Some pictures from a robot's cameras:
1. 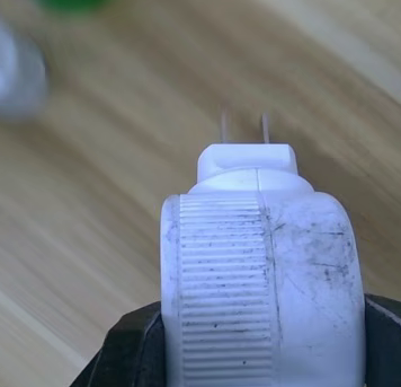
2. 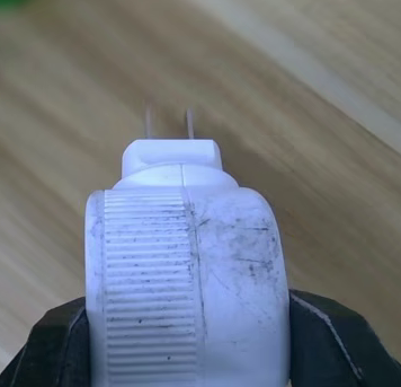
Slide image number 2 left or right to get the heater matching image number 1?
right
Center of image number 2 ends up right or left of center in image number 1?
right
